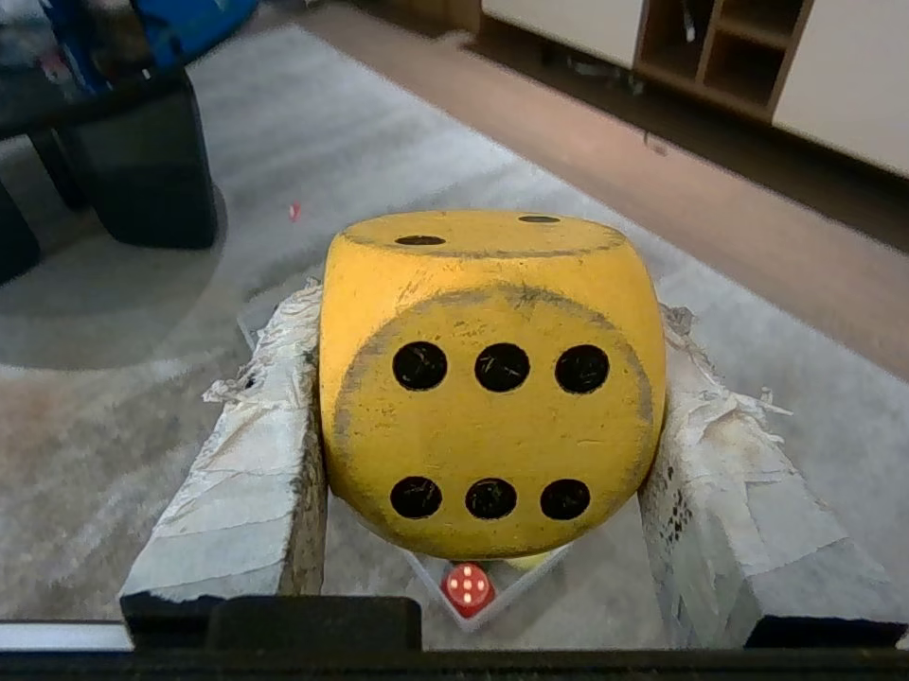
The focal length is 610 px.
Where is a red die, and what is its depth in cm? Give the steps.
Pixel: (466, 583)
Opposite edges: (452, 569), (484, 607)
Apparent size = √((484 − 452)² + (607 − 569)²) = 50 px
Real size ≈ 5.4 cm
Depth = focal length × real size / apparent size = 610 × 5.4 / 50 = 65.9 cm
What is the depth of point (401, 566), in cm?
75.5
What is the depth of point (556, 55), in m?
1.840
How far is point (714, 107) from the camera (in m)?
1.566
